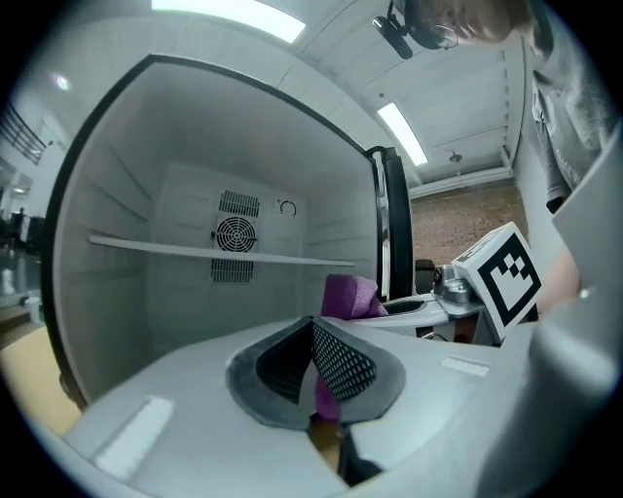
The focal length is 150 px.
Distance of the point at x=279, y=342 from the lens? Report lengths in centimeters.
6.9 centimeters.
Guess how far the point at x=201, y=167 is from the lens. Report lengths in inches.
9.7 inches.
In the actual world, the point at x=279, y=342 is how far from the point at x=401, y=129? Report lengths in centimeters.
206.7 centimeters.
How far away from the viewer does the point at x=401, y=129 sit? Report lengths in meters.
1.229 meters.
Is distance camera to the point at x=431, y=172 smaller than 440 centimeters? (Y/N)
Y.
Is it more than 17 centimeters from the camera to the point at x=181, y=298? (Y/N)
Y.
